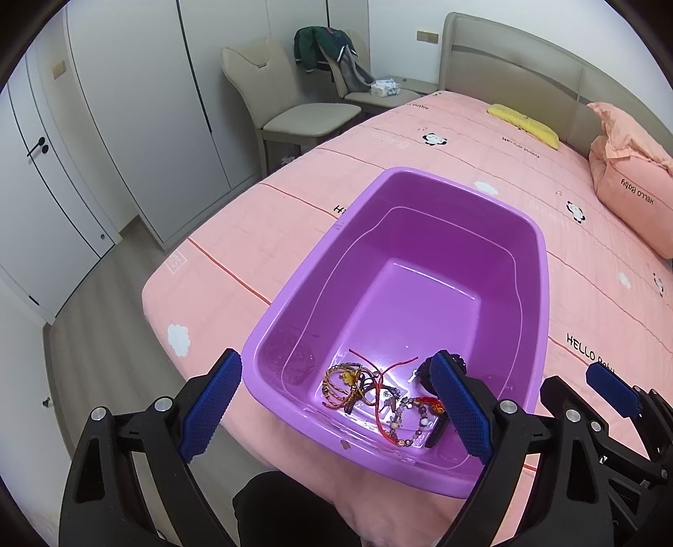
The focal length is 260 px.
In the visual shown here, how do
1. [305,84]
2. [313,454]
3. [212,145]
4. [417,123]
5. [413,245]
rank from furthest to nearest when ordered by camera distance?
[305,84]
[212,145]
[417,123]
[413,245]
[313,454]

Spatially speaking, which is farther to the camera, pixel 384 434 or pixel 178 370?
pixel 178 370

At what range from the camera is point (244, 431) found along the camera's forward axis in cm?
32.4

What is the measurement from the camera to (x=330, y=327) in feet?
1.139

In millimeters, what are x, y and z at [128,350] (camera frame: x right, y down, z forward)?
(-1012, 330, 910)

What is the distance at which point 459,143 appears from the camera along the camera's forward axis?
2.600 feet

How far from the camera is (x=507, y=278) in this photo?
0.332m

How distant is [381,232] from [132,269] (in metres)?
1.523

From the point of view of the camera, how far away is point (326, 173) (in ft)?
2.186

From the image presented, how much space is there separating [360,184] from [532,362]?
56.4 cm

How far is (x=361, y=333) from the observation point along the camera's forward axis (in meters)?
0.401

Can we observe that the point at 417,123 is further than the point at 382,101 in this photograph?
No

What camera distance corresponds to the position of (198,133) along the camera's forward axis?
0.996 m

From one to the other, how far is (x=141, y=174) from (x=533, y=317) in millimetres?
1420

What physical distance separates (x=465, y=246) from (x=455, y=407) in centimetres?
35.5

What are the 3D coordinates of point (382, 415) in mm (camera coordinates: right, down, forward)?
(64, 189, 326)

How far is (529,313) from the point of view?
23.1 cm

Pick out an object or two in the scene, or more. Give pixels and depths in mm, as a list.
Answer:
- purple plastic tub [530,235]: 283 mm
